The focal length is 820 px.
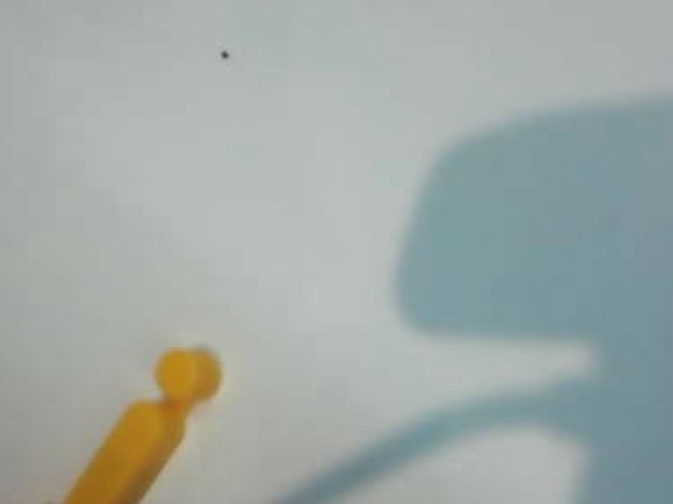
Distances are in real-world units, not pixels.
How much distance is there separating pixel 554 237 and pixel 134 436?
59 millimetres

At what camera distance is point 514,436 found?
9.1cm

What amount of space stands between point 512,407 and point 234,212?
45 mm

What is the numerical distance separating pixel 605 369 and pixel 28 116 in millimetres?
96

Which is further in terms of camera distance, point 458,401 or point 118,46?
point 118,46

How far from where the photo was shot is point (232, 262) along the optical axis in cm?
11.1

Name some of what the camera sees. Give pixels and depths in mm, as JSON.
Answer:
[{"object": "yellow letter", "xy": [111, 470], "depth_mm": 108}]

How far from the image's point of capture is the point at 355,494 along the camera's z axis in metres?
0.097

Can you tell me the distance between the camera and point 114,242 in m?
0.120

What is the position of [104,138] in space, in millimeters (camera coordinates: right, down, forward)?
(-35, -17, 125)

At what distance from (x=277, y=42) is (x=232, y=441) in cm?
5.4

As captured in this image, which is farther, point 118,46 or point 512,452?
point 118,46

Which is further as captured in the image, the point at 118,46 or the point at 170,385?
the point at 118,46

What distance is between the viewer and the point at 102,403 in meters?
0.116

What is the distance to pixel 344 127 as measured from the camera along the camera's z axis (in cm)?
10.7

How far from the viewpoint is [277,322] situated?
0.106 meters

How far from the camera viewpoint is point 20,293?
127 millimetres

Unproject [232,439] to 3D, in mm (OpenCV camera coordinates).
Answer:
(-14, 25, 106)
